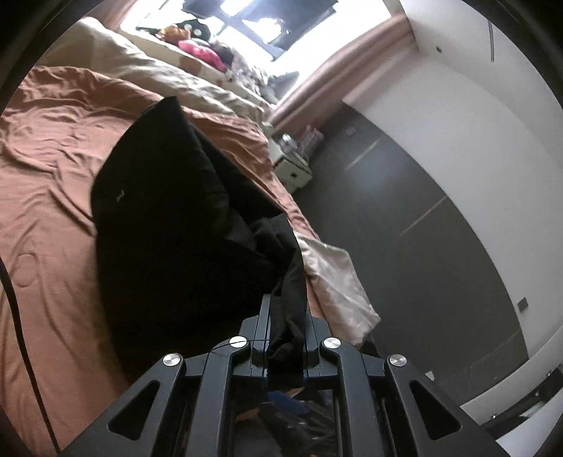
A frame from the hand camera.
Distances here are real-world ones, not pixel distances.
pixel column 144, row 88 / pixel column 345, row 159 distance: 1.57 m
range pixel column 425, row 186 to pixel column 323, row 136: 1.04 m
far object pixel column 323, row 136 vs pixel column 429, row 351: pixel column 323, row 136
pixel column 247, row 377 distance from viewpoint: 0.06 m
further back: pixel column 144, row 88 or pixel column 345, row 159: pixel column 345, row 159
